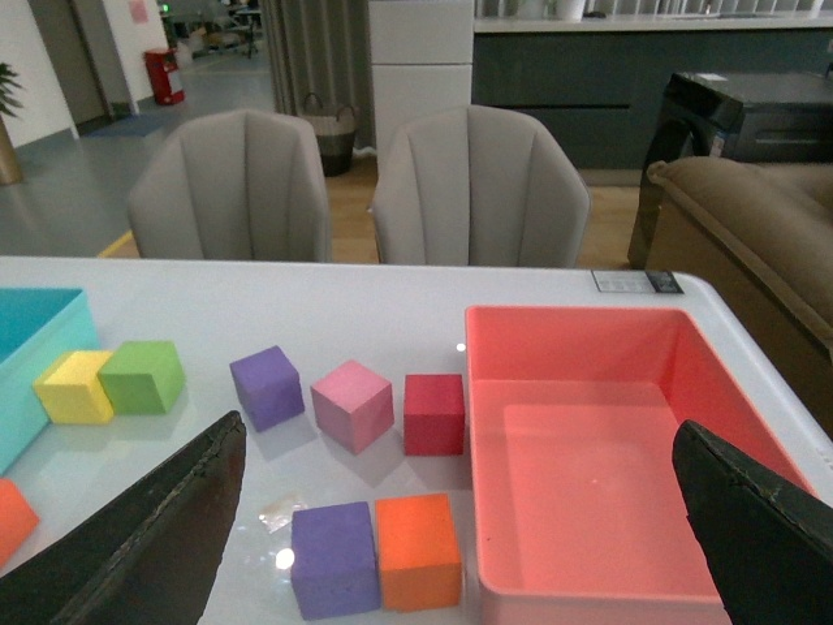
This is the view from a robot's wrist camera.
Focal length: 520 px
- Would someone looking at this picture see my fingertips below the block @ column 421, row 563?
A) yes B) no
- B
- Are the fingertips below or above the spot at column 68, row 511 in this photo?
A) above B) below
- A
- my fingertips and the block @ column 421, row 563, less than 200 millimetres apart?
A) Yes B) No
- B
